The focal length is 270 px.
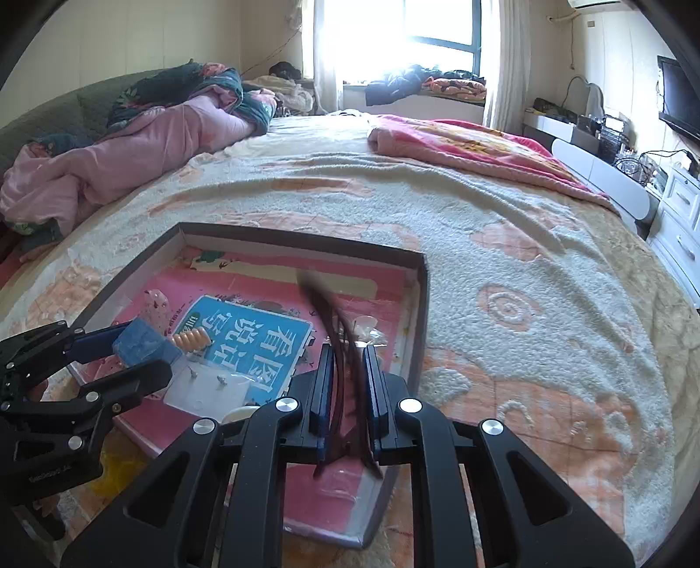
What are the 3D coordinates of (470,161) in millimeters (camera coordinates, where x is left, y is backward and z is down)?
(-292, -537, -298)

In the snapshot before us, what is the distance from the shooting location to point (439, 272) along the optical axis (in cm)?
27.0

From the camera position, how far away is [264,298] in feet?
0.790

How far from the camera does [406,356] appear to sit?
0.185m

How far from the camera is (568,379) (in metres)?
0.159

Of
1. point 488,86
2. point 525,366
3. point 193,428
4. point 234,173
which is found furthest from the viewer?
point 488,86

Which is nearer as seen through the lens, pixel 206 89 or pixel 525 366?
pixel 525 366

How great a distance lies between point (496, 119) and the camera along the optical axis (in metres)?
1.844

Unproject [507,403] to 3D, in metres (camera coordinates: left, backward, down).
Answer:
(-0.115, -0.155, 0.084)

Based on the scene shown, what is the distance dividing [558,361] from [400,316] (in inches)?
6.01

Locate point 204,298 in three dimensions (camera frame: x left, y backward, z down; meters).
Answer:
(0.140, -0.238, 0.011)

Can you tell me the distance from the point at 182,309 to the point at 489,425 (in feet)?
0.852

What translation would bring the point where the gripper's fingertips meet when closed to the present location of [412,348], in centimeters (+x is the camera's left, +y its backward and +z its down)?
(-4.3, -4.7, 0.6)

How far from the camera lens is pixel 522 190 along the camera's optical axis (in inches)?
19.04

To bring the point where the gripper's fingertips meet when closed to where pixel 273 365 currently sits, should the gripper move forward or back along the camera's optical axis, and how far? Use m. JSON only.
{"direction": "forward", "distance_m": 0.058}

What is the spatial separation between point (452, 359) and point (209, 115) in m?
0.971

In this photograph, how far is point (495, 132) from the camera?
44.34 inches

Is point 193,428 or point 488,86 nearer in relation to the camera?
point 193,428

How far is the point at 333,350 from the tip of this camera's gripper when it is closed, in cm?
1.8

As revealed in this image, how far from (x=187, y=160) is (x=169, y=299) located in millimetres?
710

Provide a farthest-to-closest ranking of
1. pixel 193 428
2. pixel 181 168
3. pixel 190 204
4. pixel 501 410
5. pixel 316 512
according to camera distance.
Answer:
pixel 181 168
pixel 190 204
pixel 501 410
pixel 316 512
pixel 193 428

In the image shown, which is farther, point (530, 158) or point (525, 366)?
point (530, 158)

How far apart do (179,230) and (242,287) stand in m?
0.142

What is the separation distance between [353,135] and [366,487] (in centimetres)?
95.3

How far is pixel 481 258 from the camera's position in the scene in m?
0.286

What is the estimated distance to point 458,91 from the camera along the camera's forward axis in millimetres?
1899

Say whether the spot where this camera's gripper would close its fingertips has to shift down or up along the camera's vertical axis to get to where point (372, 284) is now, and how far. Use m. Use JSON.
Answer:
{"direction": "up", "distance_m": 0.039}
